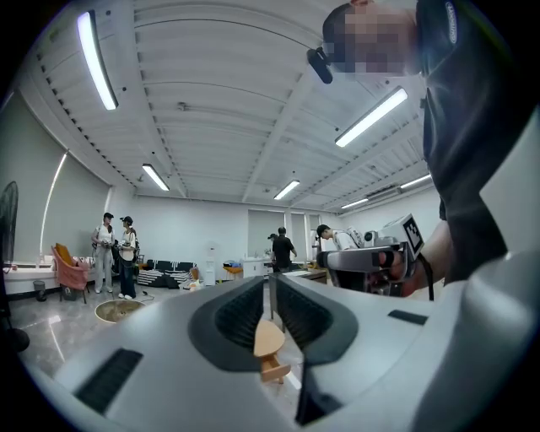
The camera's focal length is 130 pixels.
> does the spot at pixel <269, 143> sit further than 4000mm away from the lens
no
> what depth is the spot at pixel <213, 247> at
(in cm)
352.1cm
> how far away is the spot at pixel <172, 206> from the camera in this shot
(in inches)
137.6in
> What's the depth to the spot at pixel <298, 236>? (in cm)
493.5cm
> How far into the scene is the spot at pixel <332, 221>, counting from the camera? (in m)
5.106m
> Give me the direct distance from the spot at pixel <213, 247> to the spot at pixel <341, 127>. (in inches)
161.2in
